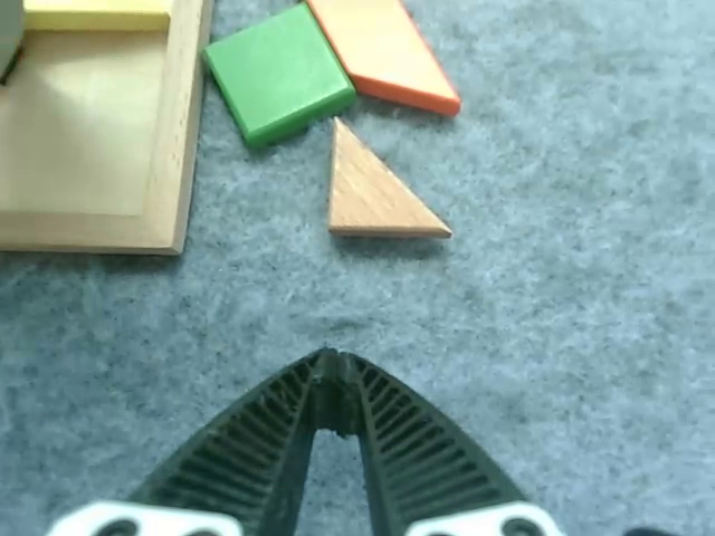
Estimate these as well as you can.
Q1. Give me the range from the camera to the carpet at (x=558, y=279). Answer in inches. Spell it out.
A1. six inches

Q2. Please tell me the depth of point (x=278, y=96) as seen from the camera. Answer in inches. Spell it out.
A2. six inches

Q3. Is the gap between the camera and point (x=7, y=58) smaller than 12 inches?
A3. yes

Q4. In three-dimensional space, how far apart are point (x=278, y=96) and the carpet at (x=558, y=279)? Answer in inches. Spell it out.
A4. four inches

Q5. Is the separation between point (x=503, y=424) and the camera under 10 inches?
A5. yes

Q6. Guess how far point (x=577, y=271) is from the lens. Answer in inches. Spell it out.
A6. six inches

